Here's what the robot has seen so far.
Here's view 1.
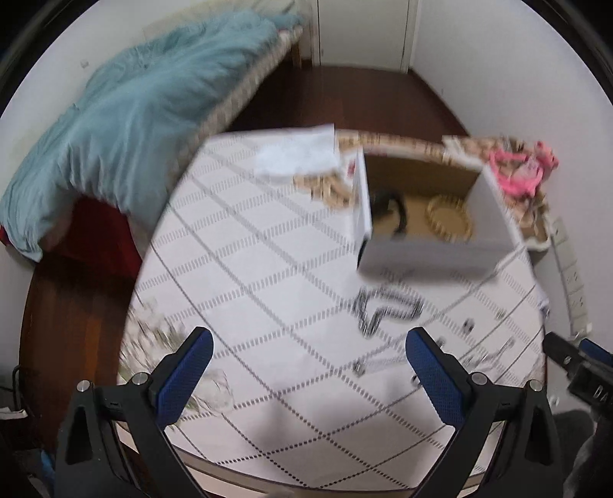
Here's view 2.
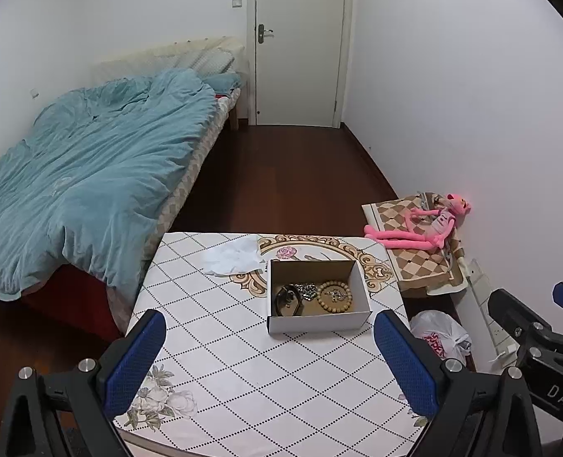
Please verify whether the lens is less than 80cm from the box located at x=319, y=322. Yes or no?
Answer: Yes
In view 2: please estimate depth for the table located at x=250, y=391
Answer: Estimated at 35.7cm.
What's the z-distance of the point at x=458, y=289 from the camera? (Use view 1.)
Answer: About 23.9cm.
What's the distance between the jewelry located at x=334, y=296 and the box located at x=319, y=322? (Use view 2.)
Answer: It comes to 10.1cm.
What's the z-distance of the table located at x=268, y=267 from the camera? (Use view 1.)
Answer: Roughly 26.2cm from the viewpoint.
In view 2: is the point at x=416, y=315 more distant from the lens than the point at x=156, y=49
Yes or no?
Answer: No
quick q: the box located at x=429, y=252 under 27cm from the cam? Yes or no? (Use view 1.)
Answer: Yes
